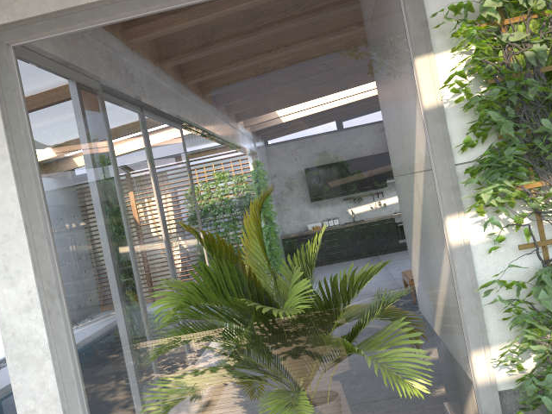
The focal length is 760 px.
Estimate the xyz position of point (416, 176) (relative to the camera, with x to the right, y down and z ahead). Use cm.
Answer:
(57, -12, 318)

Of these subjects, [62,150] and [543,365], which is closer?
[543,365]

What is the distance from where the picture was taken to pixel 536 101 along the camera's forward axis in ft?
9.76

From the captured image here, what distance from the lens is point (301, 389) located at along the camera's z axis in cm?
323

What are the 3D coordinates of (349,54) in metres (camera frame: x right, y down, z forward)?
(0.30, -0.62, 3.19)

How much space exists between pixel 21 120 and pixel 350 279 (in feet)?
5.12

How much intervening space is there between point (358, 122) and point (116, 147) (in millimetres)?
1029

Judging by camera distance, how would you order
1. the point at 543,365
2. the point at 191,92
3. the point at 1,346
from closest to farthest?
the point at 543,365, the point at 191,92, the point at 1,346

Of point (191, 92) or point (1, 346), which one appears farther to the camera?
point (1, 346)

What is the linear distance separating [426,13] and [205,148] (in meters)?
1.05

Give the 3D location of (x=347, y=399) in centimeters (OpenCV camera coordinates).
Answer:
(30, 81, 322)

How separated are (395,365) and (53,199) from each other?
5.33ft

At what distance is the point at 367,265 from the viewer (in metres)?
3.20

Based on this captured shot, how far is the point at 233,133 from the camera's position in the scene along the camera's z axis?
3228 mm

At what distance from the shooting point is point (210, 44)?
3.23 meters

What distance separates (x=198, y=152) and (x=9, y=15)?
39.4 inches

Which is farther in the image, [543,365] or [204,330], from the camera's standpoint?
[204,330]

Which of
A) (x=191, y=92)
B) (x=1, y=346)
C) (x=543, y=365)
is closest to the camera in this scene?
(x=543, y=365)

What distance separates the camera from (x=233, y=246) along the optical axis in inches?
128

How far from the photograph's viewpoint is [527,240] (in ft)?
9.94

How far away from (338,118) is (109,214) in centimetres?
106

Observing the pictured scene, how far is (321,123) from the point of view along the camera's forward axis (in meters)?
3.20

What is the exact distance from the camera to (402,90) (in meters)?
3.18
